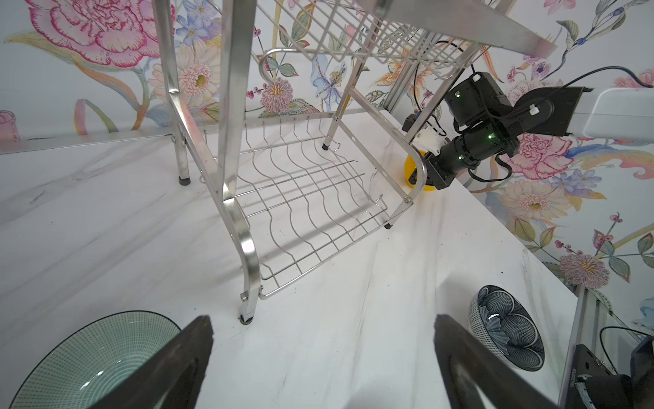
The distance from the camera to the pale green bowl seen at (88,353) comes out to 202 millimeters.
Of the surface at (323,312) and the surface at (427,255), the lower depth value goes to the surface at (323,312).
Of the surface at (186,131) and the surface at (100,30), the one in front from the camera's view is the surface at (186,131).
In camera coordinates, the surface at (112,149) has a depth of 368 millimeters.
